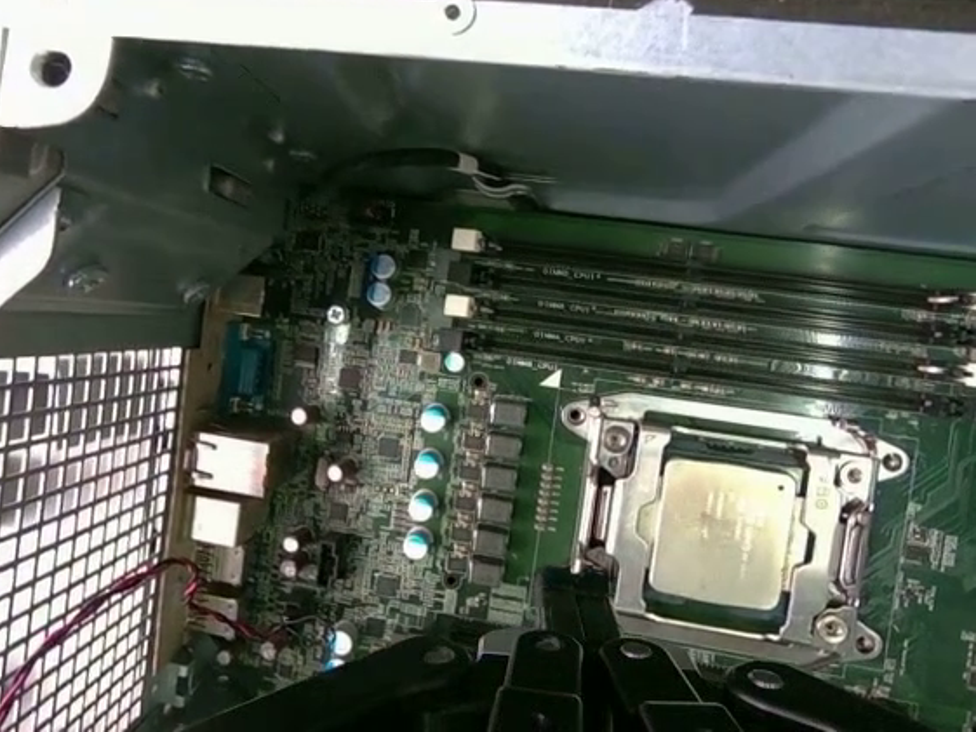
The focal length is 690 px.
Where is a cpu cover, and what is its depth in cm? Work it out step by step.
Pixel: (630, 498)
Opposite edges: (581, 505), (866, 549)
Apparent size = √((866 - 581)² + (549 - 505)²) = 288 px
Actual size ≈ 8.3 cm
Depth = focal length · actual size / apparent size = 690 · 8.3 / 288 = 19.9 cm
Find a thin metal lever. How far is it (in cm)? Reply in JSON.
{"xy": [855, 546], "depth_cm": 20.0}
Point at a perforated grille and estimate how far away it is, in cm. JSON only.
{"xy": [53, 524], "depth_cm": 15.1}
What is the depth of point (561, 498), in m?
0.219
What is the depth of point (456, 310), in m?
0.206
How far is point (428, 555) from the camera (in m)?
0.226
